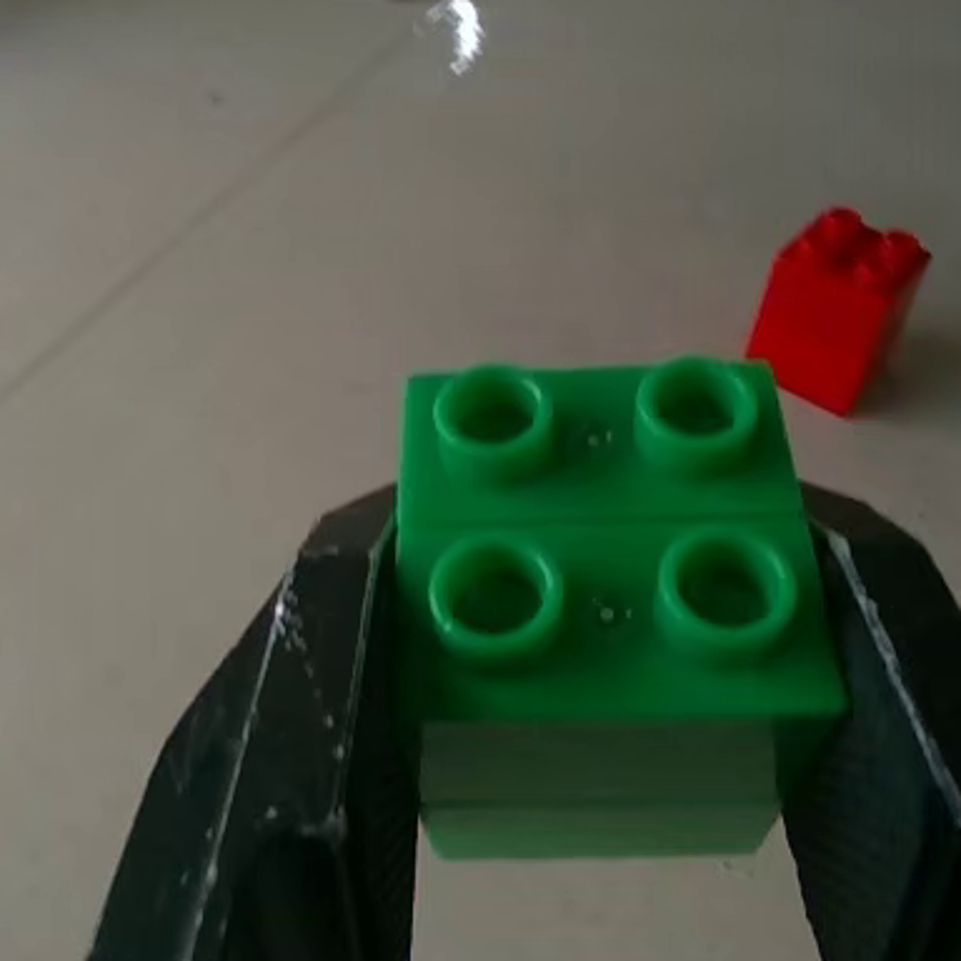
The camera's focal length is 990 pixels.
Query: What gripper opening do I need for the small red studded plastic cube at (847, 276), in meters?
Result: That'd be about 0.033 m.
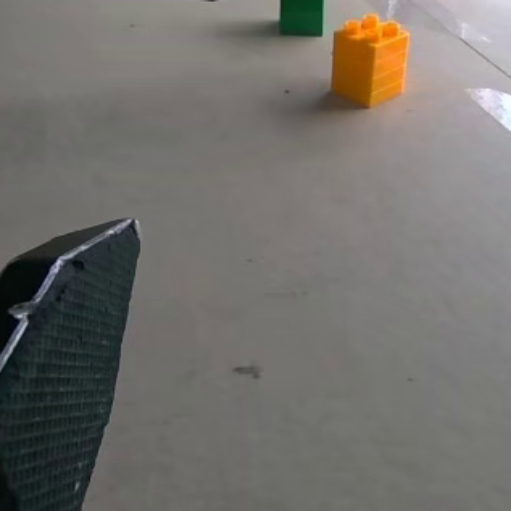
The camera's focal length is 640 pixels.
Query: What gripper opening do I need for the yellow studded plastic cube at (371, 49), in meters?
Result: That'd be about 0.041 m.
